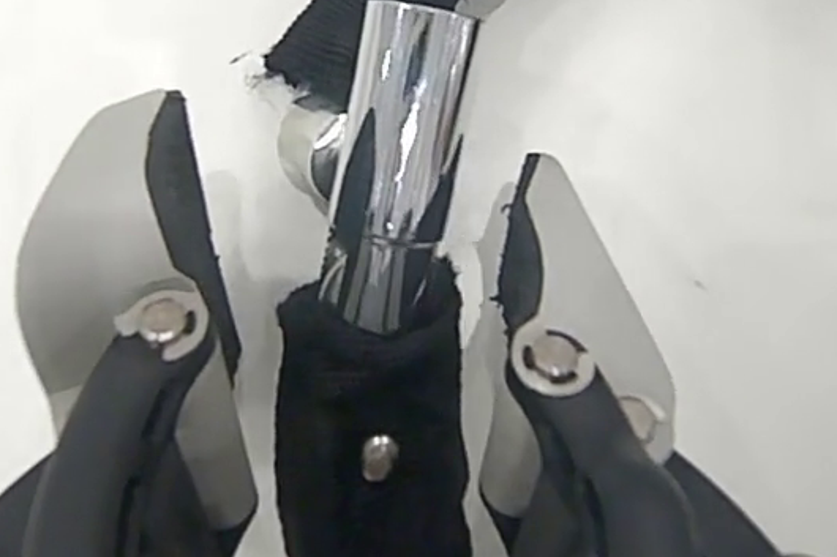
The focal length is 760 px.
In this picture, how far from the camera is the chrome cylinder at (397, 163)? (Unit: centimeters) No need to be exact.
11
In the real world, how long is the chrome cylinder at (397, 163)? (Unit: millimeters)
48
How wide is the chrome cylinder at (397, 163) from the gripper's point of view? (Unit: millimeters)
18
